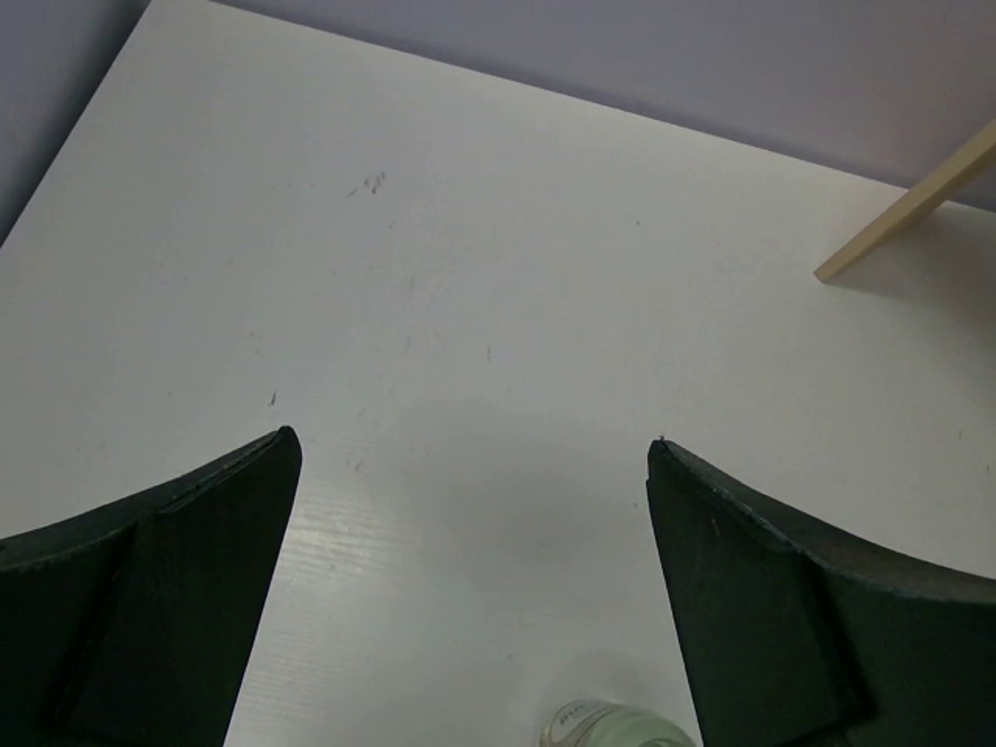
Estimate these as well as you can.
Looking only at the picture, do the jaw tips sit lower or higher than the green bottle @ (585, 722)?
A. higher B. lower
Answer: A. higher
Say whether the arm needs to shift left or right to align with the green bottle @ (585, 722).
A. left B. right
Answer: B. right
